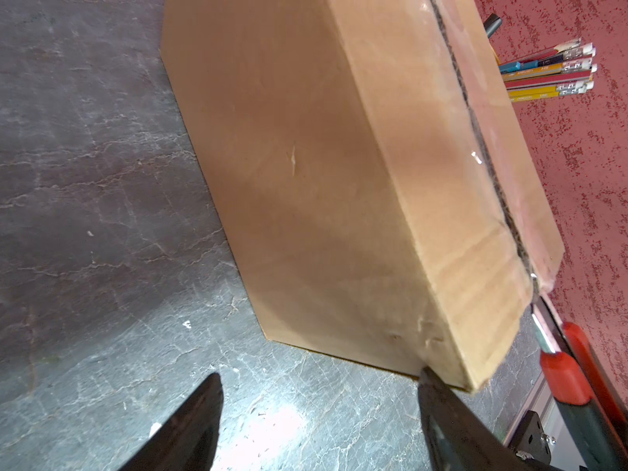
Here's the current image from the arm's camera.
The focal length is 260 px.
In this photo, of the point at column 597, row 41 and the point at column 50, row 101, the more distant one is the point at column 597, row 41.
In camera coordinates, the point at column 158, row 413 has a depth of 169 mm.
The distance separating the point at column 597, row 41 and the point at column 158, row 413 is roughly 717 mm.
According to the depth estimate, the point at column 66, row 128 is 173 mm from the camera.
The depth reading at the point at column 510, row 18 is 487 mm.
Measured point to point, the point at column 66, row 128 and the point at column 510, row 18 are 693 mm apart.
